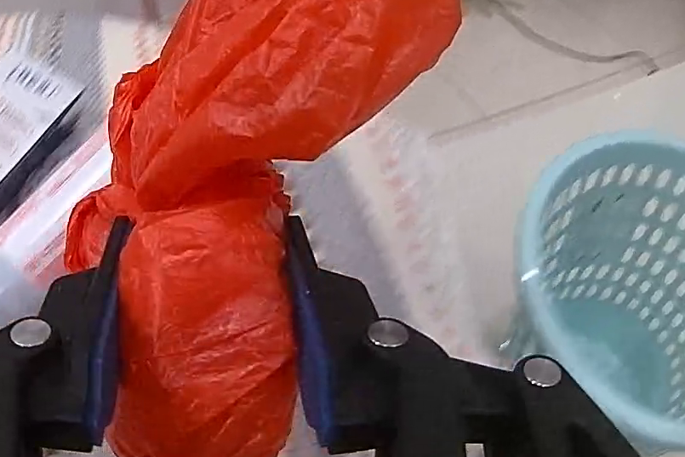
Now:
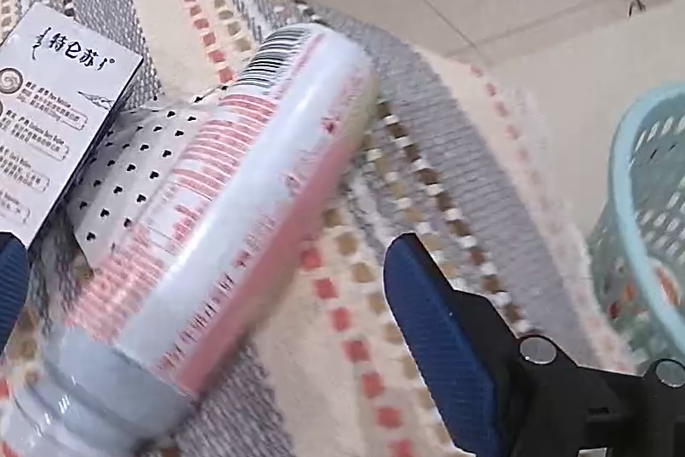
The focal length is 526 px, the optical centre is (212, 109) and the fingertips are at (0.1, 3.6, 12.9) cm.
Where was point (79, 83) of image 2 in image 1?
[34, 102]
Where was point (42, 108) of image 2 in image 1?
[6, 117]
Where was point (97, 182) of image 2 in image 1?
[41, 176]
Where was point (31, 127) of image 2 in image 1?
out of view
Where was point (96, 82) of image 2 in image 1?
[46, 103]
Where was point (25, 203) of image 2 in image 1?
out of view
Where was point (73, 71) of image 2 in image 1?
[32, 94]
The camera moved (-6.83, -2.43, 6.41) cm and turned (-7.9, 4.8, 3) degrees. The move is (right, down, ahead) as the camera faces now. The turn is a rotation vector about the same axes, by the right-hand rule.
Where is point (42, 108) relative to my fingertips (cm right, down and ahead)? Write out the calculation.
In image 1: (6, 117)
Lens distortion: too large to triangulate
Estimated depth ≈ 18.7 cm
Right of the camera ≈ -6.3 cm
Down from the camera ≈ 0.0 cm
Offset = (right, down, depth) - fingertips = (-6.3, 0.0, 18.7) - (0.1, 3.6, 12.9) = (-6.4, -3.6, 5.8) cm
Would the fingertips close on that exact spot? no
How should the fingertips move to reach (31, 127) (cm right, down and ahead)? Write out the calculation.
In image 1: out of view, so can't triangulate
Estimated depth ≈ 18.2 cm
Right of the camera ≈ -6.5 cm
Down from the camera ≈ 0.6 cm
Offset = (right, down, depth) - fingertips = (-6.5, 0.6, 18.2) - (0.1, 3.6, 12.9) = (-6.6, -3.0, 5.3) cm
Would the fingertips close on that exact spot? no
